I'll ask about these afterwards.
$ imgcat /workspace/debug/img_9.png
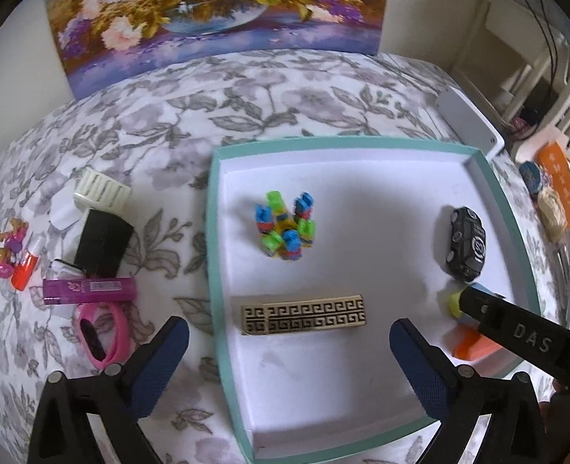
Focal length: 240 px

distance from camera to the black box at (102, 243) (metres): 0.15
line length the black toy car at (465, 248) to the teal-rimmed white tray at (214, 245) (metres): 0.19
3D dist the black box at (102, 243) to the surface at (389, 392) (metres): 0.24
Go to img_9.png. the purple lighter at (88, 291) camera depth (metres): 0.13
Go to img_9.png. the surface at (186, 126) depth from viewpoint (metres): 0.23
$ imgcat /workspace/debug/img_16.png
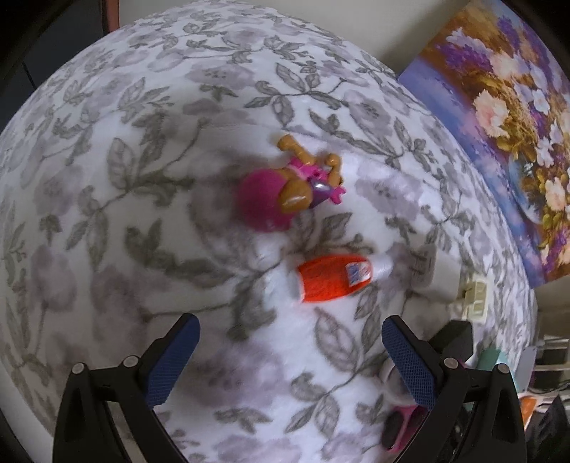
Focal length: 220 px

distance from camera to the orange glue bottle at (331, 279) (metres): 0.13
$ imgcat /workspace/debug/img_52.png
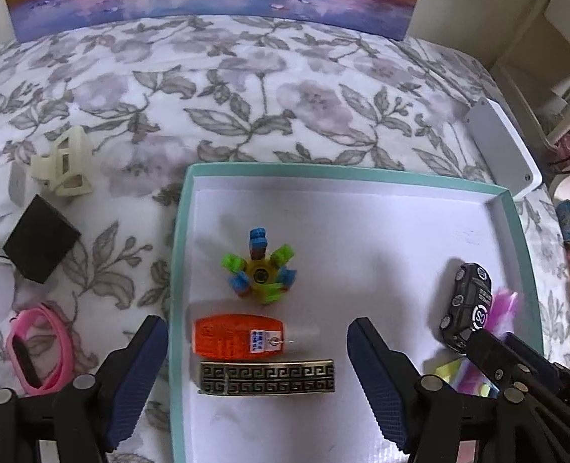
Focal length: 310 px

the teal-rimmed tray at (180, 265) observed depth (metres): 0.17
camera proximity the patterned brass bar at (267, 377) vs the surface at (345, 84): patterned brass bar at (267, 377)
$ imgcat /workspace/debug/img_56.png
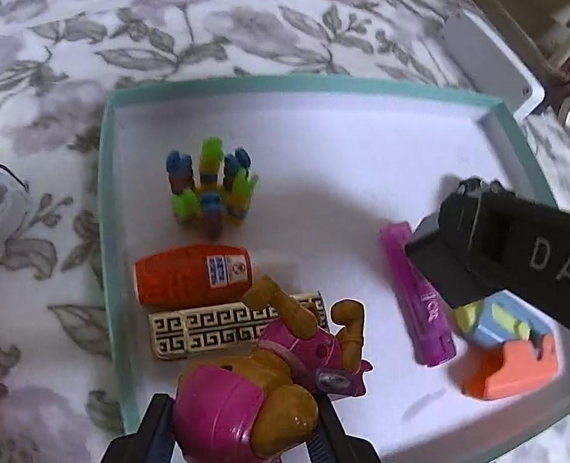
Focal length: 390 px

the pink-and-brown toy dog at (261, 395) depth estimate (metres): 0.10
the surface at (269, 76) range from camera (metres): 0.21
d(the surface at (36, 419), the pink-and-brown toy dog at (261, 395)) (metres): 0.12
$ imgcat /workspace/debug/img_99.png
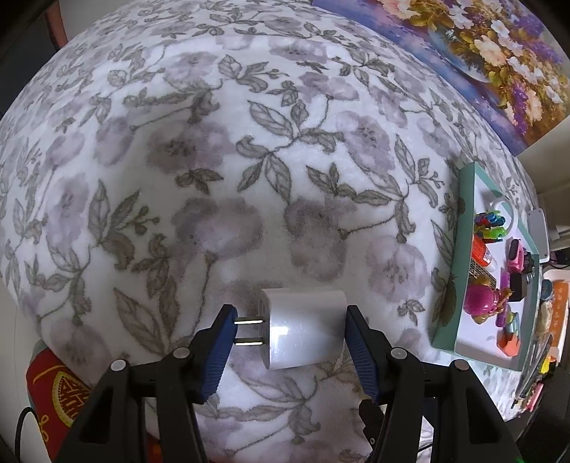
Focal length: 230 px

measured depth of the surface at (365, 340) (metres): 0.08
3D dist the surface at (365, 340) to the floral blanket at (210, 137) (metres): 0.18
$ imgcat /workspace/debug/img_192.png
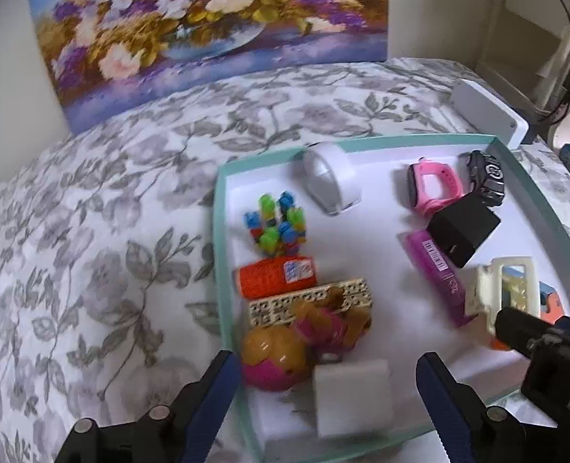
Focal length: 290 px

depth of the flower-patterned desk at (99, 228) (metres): 0.27
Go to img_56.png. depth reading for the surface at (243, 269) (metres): 0.17
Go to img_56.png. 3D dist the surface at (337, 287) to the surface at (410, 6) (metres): 0.35
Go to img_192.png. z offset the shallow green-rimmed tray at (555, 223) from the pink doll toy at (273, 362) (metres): 0.04
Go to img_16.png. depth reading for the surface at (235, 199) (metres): 0.14
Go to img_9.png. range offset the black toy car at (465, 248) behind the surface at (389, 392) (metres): 0.02
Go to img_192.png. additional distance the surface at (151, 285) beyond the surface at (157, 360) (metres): 0.04
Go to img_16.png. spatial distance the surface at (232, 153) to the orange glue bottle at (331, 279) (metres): 0.11
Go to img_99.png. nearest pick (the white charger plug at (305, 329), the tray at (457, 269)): white charger plug
